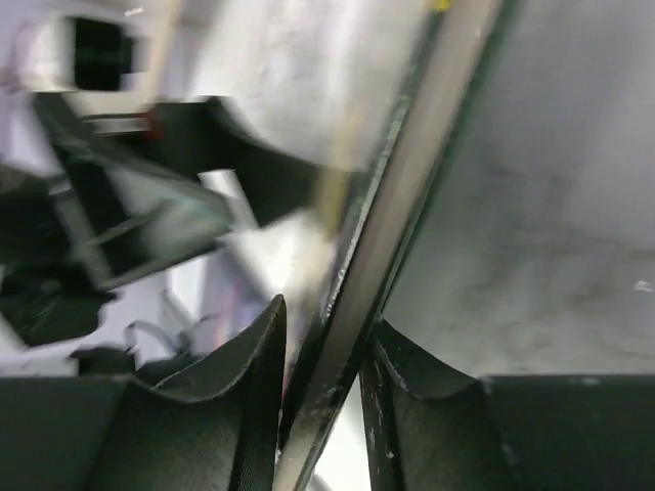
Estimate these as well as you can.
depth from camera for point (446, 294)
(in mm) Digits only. 168
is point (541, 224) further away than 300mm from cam No.
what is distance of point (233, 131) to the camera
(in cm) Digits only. 26.7
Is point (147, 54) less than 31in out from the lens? Yes.
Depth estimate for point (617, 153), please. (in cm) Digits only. 11.4
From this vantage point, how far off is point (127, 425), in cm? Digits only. 3.4
